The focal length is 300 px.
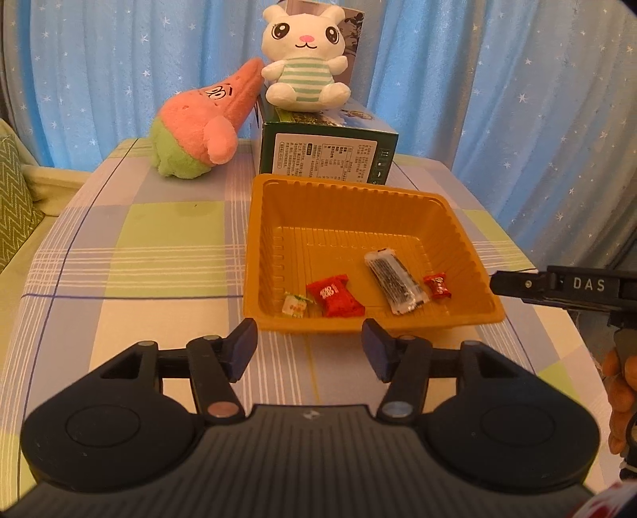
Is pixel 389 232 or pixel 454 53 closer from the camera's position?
pixel 389 232

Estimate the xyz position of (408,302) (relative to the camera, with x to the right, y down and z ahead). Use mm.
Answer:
(109, 56, 318)

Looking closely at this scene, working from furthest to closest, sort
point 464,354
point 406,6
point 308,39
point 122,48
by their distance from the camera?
point 122,48 > point 406,6 > point 308,39 > point 464,354

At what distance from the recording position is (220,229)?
38.3cm

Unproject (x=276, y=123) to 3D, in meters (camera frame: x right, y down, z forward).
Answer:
(-0.045, -0.169, 0.365)

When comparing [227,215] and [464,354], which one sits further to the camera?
[227,215]

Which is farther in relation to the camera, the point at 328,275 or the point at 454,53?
the point at 454,53

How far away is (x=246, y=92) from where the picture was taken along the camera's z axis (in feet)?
1.457

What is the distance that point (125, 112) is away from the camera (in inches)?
28.15

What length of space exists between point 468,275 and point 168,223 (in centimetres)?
39.5

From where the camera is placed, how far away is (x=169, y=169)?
42.9cm

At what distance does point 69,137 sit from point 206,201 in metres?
0.893

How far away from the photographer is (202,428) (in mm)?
54

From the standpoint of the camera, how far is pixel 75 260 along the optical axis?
29.4cm

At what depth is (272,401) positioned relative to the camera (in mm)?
237

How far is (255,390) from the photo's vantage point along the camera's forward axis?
0.242 m

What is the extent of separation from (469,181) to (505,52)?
0.423 meters

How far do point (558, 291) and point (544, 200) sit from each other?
95.6cm

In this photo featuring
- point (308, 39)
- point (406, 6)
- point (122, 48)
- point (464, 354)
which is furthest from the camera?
point (122, 48)

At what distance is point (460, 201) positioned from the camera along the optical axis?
1.835 ft

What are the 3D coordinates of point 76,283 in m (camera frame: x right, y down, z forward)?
(-0.280, 0.037, 0.274)

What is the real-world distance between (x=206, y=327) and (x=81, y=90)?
38.58 inches

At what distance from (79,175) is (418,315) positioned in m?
1.007
